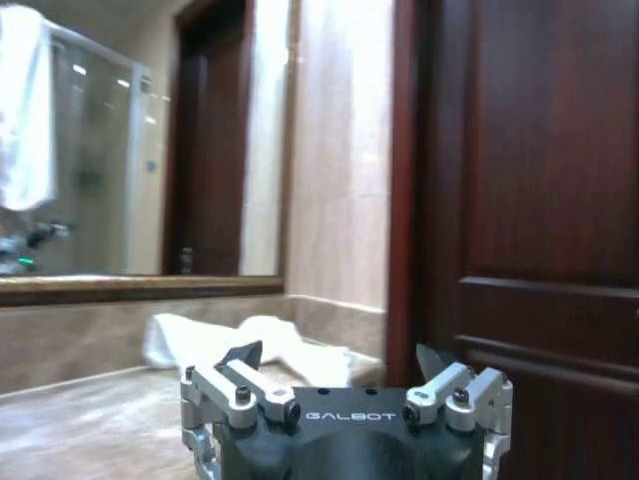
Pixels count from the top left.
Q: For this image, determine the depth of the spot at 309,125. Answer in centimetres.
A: 120
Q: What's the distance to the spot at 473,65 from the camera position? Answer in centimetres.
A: 94
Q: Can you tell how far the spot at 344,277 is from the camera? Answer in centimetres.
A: 106
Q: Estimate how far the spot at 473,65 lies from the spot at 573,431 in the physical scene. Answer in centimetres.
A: 76
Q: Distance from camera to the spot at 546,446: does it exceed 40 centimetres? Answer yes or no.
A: yes
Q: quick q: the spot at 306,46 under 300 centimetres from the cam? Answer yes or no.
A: yes
